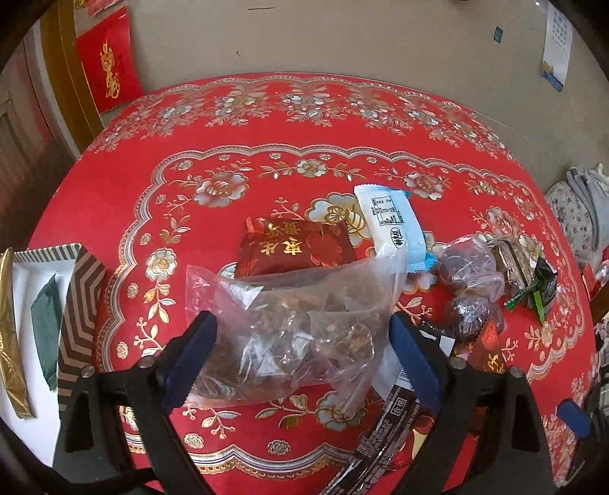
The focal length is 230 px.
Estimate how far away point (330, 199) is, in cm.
19.0
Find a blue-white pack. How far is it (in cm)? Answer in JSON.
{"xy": [394, 225], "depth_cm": 15.3}
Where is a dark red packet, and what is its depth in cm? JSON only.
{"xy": [273, 246], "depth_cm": 13.6}
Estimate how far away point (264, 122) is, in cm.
25.4
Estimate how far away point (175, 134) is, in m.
0.240
